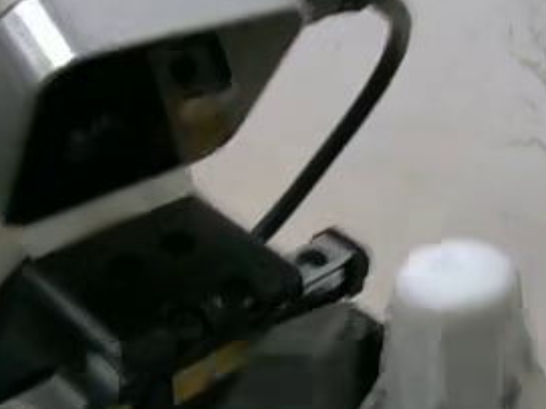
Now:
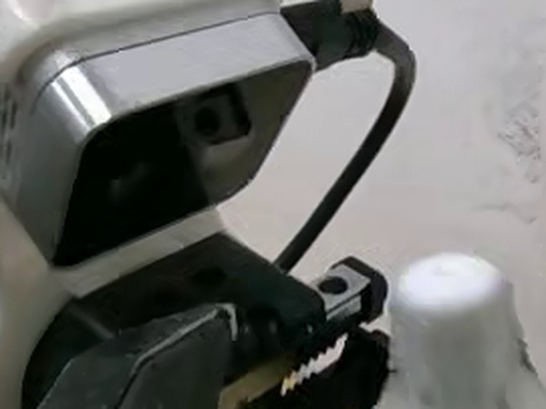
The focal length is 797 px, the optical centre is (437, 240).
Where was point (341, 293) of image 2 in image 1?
moved
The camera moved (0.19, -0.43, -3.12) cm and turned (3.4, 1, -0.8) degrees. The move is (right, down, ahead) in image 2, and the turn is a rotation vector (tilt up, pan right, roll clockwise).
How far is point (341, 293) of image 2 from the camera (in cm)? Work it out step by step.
Match in image 1: it moved, so can't triangulate
Depth by eye: about 15.1 cm
